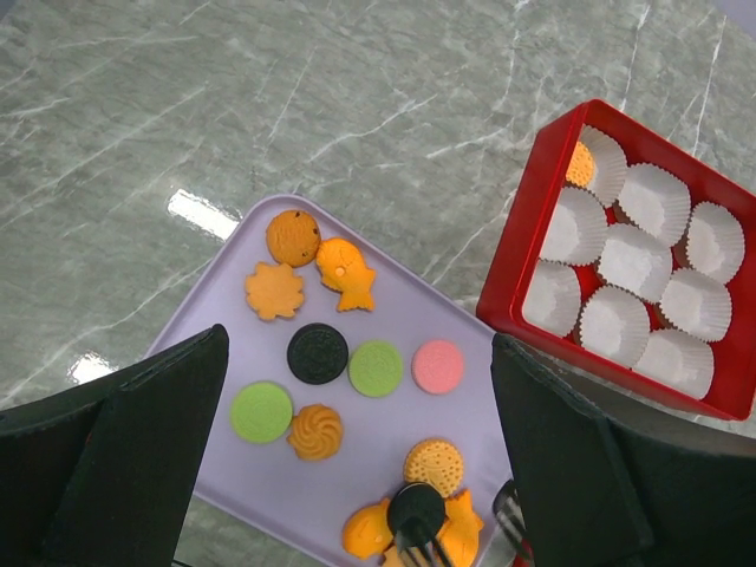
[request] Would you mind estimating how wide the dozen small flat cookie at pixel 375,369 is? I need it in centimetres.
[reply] about 4 centimetres
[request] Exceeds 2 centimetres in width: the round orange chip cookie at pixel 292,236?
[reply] yes
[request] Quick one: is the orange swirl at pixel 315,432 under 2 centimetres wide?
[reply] no
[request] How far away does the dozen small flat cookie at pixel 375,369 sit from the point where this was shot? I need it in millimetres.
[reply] about 362 millimetres
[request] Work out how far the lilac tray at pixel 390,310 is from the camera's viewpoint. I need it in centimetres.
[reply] about 37 centimetres
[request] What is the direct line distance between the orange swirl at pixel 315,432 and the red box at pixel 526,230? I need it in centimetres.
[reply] about 23 centimetres
